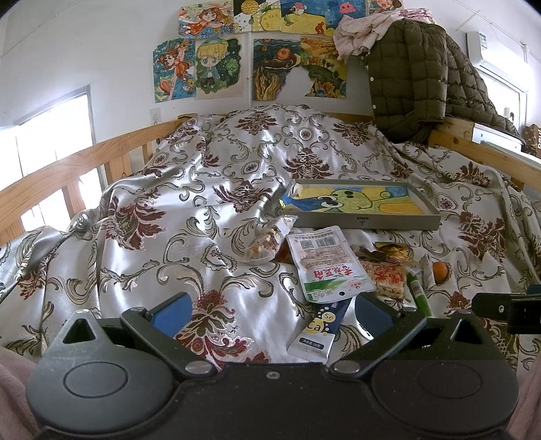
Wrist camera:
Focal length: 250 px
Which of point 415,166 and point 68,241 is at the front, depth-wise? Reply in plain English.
Between point 415,166 and point 68,241, the lens is nearest to point 68,241.
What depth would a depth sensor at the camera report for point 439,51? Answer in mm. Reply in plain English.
The distance from the camera to point 439,51 is 667 mm.
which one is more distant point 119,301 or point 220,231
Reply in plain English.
Looking at point 119,301 and point 220,231, the one further back is point 220,231.
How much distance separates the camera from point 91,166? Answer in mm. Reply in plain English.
Measured from the camera, point 91,166 is 458 mm away.
